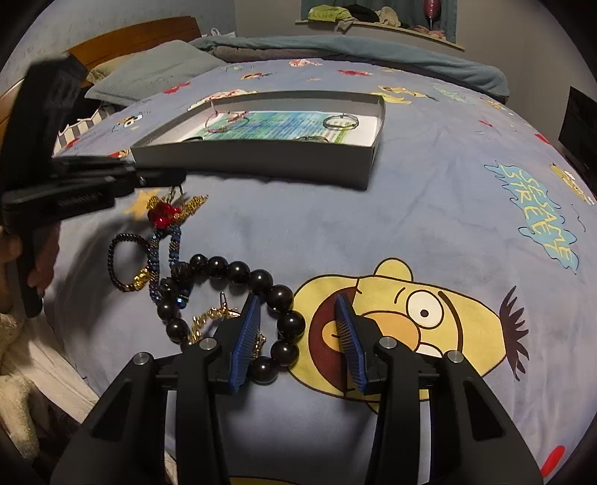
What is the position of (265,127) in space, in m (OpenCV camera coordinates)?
(-0.040, -0.155, 0.275)

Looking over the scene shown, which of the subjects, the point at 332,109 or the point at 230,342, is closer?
the point at 230,342

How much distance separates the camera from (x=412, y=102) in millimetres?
353

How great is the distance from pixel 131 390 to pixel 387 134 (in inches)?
11.98

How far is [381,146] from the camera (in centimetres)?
21.3

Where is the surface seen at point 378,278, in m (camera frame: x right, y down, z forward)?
(0.048, 0.019, 0.125)

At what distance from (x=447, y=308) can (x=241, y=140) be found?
18.6cm

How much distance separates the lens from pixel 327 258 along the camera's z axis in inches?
5.34

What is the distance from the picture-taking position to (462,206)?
15.0cm

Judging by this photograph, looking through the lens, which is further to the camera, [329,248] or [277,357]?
[329,248]

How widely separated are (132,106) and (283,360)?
921mm

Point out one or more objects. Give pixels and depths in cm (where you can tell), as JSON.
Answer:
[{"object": "large black bead bracelet", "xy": [238, 272]}, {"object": "bedspread", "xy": [428, 208], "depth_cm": 14.9}, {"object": "gold chain", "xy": [209, 316]}]

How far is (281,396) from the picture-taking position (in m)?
0.10

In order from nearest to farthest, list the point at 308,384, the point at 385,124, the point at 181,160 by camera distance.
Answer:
1. the point at 308,384
2. the point at 181,160
3. the point at 385,124

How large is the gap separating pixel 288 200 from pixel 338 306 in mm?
86

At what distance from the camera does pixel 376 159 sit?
0.644 ft

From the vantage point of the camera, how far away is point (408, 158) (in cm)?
19.8

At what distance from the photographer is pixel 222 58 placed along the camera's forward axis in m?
0.96
